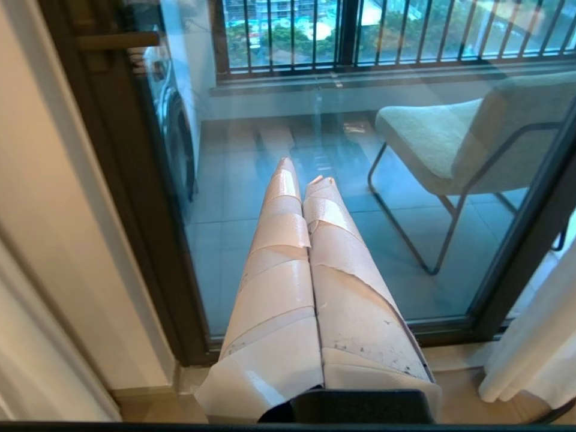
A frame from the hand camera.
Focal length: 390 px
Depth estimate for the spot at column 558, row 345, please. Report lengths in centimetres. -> 98.8 centimetres
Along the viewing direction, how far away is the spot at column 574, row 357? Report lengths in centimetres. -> 105.3 centimetres
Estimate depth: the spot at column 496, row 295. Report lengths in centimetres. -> 113.9 centimetres
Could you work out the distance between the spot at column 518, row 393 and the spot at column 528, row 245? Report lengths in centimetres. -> 50.4 centimetres
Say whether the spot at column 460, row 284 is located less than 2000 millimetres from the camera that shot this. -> yes
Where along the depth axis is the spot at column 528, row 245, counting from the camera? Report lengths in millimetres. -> 1005 millimetres
